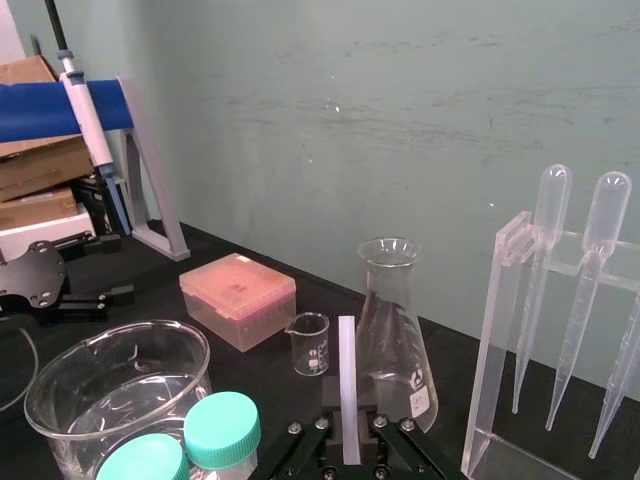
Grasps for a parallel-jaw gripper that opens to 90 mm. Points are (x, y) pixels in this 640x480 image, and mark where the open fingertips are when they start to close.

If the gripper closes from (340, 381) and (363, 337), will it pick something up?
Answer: No

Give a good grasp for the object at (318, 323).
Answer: [[277, 351], [340, 345]]

